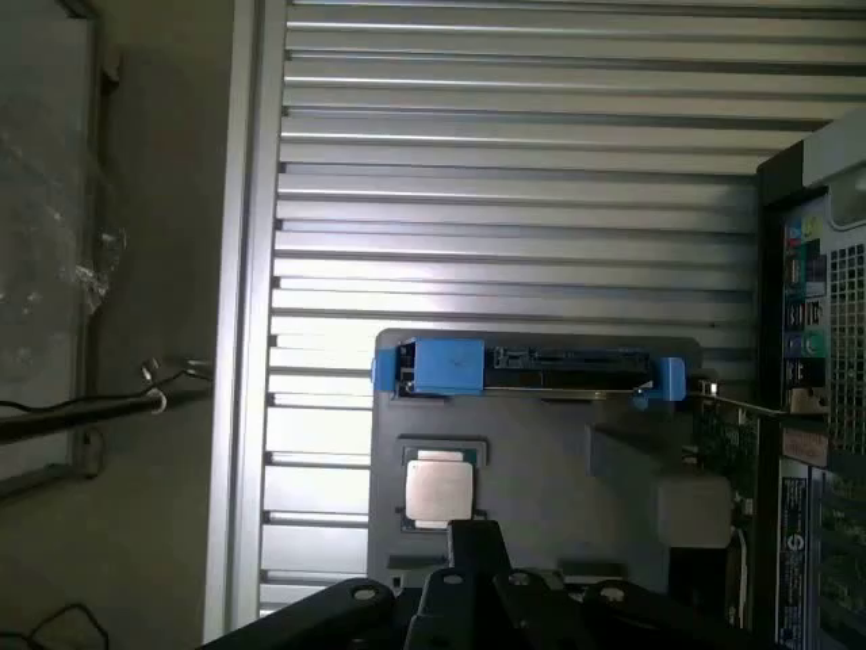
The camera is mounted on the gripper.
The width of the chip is 0.042 m.
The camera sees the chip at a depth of 0.331 m.
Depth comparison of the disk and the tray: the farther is the tray.
